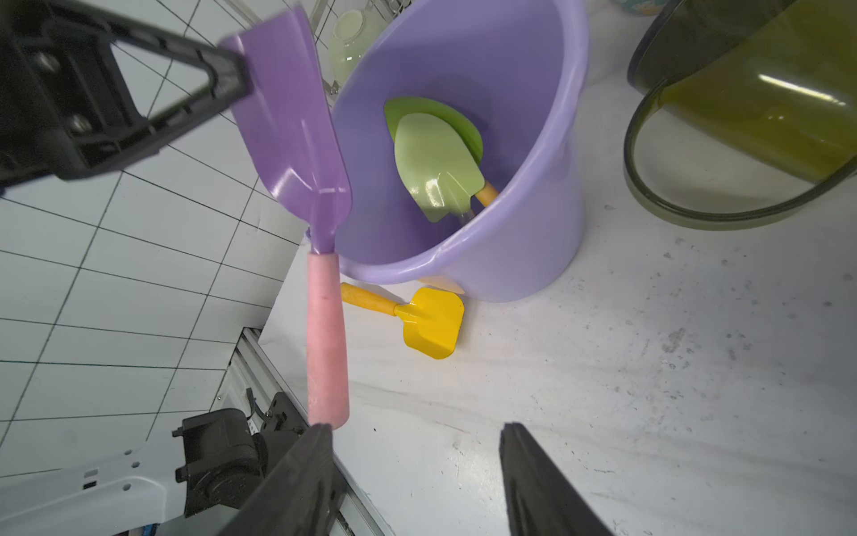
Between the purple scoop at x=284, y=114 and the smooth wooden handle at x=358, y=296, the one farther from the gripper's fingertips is the smooth wooden handle.
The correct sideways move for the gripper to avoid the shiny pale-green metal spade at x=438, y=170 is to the left.
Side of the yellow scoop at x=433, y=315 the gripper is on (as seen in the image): left
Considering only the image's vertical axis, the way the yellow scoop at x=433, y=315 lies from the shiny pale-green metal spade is down.
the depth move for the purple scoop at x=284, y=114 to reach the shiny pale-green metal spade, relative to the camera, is farther
